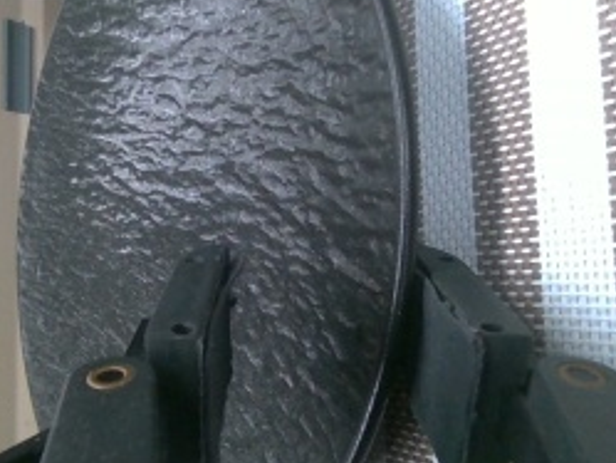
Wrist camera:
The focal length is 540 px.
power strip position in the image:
No power strip in this image.
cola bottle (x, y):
Not visible.
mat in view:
Yep.
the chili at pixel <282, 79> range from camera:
No chili in view.
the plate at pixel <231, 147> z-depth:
0.129 meters.
